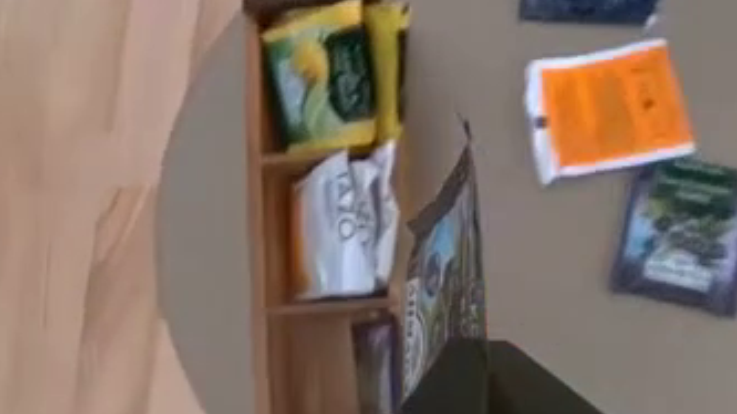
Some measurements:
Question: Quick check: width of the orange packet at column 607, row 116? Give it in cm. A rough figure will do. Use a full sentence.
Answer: Width-wise, the orange packet at column 607, row 116 comes in at 8 cm.

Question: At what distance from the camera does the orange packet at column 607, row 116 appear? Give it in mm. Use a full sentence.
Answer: The camera sees the orange packet at column 607, row 116 at a depth of 381 mm.

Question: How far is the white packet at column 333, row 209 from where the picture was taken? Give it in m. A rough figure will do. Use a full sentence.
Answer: In camera coordinates, the white packet at column 333, row 209 has a depth of 0.34 m.

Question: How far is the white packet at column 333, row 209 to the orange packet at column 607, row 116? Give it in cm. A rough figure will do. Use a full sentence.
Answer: Going straight from the white packet at column 333, row 209 to the orange packet at column 607, row 116 covers 16 cm.

